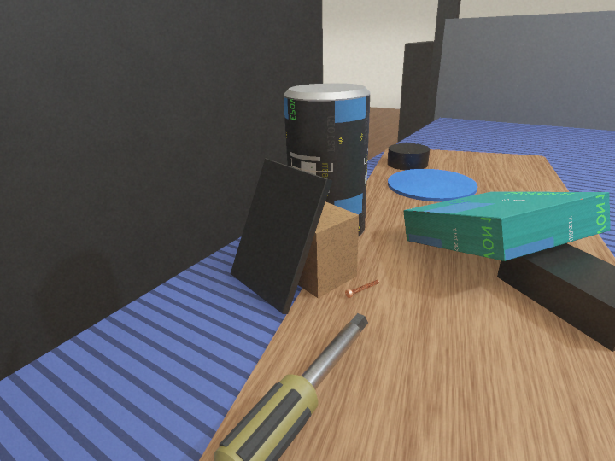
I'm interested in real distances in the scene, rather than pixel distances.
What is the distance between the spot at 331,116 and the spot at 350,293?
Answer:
12.3 centimetres
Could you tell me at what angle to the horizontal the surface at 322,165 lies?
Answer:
90°
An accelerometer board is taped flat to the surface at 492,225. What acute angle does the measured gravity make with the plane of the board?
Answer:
0°
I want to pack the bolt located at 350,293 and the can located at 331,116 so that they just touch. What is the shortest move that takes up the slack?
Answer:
5.7 centimetres
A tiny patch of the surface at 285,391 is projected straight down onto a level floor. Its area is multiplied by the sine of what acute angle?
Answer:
82°
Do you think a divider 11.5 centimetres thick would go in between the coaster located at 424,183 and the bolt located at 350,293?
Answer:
yes
